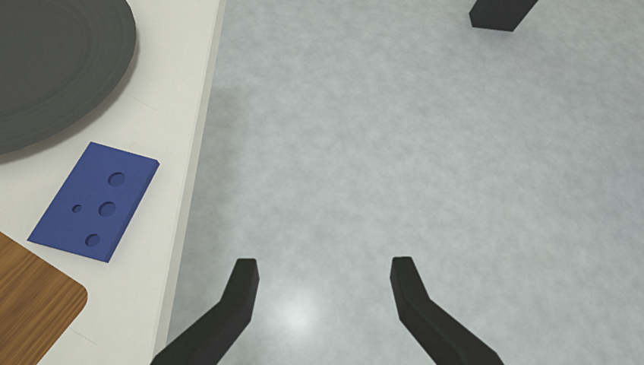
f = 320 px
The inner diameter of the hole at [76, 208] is 0.007 metres.
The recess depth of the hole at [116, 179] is 0.004 metres.
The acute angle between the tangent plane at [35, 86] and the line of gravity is 90°.
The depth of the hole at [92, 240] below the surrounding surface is 0.004 metres.
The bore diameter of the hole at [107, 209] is 0.013 metres.
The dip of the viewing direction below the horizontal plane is 66°.
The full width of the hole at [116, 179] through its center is 0.013 metres.
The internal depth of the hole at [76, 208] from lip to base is 0.003 metres.
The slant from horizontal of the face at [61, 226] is 0°.
